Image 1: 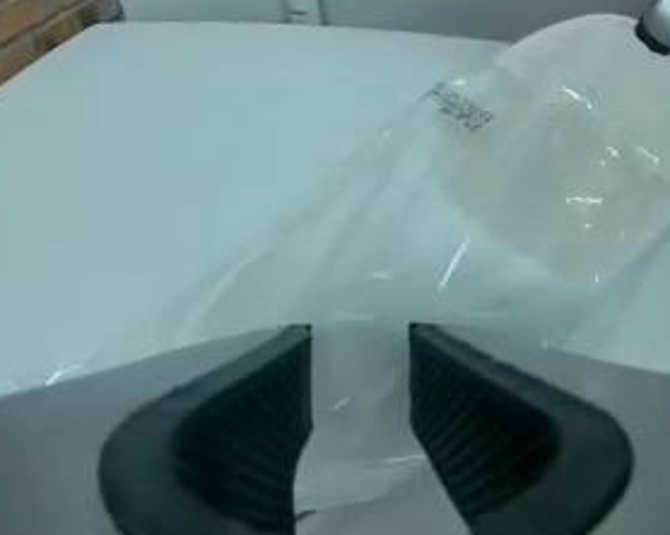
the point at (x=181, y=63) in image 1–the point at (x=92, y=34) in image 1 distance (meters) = 0.273
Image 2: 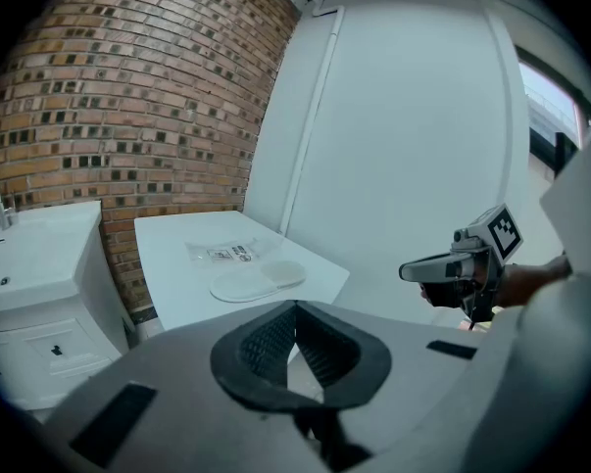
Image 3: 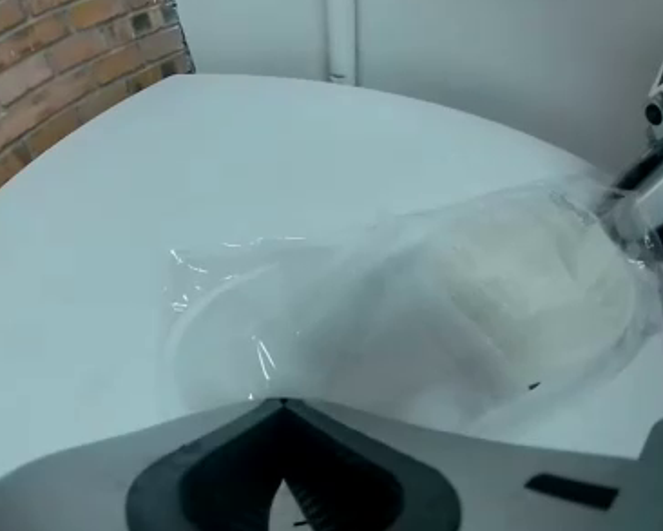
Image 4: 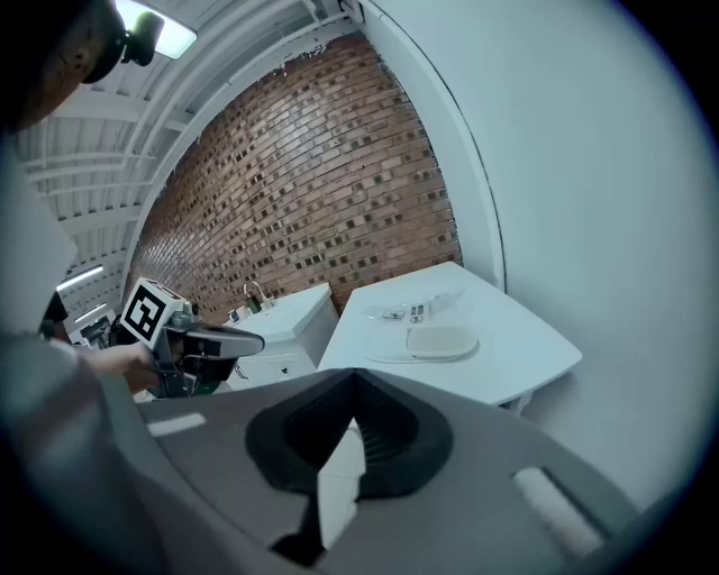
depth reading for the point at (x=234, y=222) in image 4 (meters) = 1.067
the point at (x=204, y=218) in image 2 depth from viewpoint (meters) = 0.691
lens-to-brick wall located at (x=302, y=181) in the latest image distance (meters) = 0.901
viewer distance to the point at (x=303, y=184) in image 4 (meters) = 0.908
